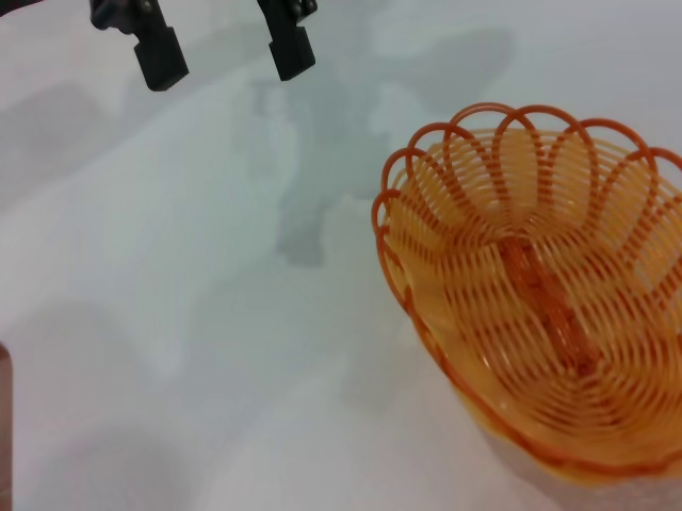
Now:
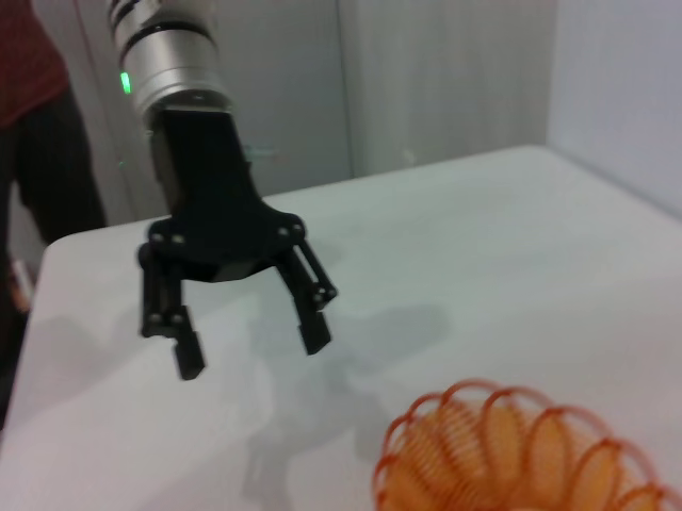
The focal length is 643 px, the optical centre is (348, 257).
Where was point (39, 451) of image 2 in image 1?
[16, 231]
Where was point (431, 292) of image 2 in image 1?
[433, 26]
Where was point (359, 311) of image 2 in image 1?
[352, 56]
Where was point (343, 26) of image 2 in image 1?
out of view
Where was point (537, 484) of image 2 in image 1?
[559, 209]
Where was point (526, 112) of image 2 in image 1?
out of view
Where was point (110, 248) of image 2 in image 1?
[63, 18]
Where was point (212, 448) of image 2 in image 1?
[201, 212]
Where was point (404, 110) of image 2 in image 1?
out of view
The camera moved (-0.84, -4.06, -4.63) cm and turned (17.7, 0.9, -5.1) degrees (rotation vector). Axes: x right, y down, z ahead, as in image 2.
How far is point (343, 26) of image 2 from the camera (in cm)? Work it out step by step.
Match in image 1: out of view, so can't triangulate
Depth ~ 184.3 cm
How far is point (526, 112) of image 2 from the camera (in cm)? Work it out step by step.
Match in image 1: out of view, so can't triangulate
Depth ~ 103.5 cm
